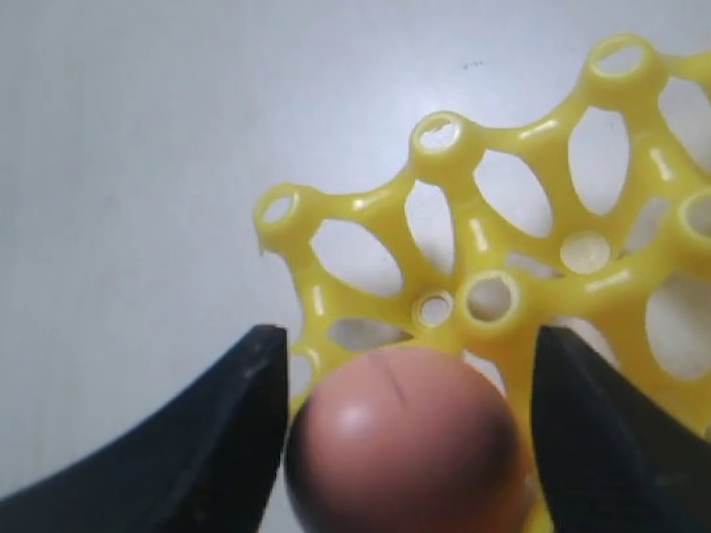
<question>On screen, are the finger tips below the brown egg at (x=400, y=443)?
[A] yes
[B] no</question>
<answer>[B]</answer>
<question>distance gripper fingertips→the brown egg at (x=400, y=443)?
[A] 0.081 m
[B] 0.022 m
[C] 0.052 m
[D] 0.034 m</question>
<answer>[B]</answer>
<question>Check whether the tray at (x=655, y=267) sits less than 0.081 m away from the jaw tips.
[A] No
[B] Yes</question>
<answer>[B]</answer>
